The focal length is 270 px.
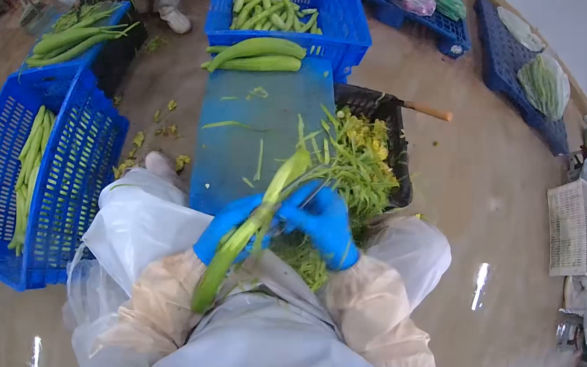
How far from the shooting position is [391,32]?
123.9cm

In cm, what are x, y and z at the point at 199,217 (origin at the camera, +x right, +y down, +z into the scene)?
(-16.8, 5.9, 46.0)

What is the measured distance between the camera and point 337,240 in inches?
13.89

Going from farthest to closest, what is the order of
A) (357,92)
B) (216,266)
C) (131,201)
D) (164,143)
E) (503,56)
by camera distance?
(503,56)
(164,143)
(357,92)
(131,201)
(216,266)

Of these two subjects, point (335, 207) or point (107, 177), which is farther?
point (107, 177)

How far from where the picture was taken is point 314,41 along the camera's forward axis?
708 mm

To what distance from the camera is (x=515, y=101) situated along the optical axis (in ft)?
3.994

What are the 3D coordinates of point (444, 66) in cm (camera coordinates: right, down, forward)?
(82.2, -65.5, 121.2)

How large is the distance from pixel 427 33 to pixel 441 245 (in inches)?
50.57

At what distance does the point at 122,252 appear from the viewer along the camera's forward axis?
15.18 inches

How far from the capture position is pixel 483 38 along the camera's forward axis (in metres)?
1.289

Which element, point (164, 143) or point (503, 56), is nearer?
point (164, 143)

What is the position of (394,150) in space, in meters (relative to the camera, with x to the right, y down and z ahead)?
(0.304, -0.102, 0.774)

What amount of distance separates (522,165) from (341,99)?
52.74 inches

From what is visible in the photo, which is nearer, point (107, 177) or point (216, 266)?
point (216, 266)

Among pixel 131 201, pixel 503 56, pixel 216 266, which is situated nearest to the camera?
pixel 216 266

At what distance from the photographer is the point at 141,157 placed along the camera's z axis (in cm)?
90.7

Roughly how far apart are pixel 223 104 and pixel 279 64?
0.597 ft

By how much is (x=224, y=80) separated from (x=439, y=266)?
0.675 meters

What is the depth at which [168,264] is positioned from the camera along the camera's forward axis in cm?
34.9

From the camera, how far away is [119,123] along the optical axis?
0.854 metres

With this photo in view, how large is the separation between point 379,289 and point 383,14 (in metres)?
1.386

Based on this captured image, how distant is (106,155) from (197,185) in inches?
19.91
